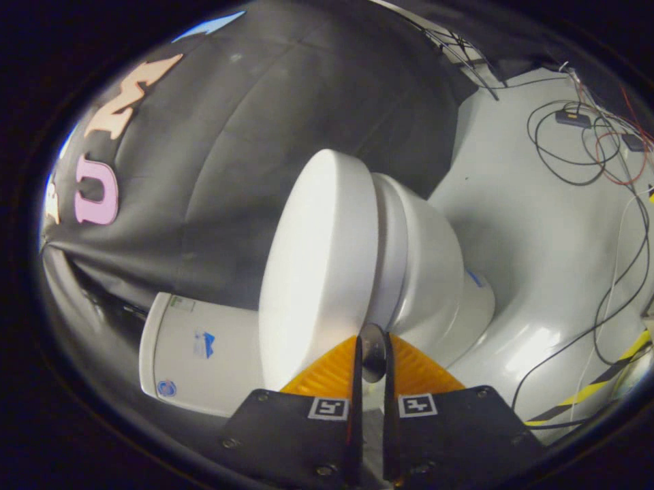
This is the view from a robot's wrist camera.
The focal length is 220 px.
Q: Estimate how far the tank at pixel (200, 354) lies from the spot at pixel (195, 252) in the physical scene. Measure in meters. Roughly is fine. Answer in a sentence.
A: My estimate is 0.44 m.
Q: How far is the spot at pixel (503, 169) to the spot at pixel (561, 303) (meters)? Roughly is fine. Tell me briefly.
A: Just about 0.43 m.
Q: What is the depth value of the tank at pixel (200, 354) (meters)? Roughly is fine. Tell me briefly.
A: Depth: 0.36 m.
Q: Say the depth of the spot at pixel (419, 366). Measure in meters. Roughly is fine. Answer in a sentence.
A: The camera is 0.09 m from the spot at pixel (419, 366).
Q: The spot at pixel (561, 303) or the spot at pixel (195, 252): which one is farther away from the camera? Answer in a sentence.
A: The spot at pixel (195, 252) is more distant.
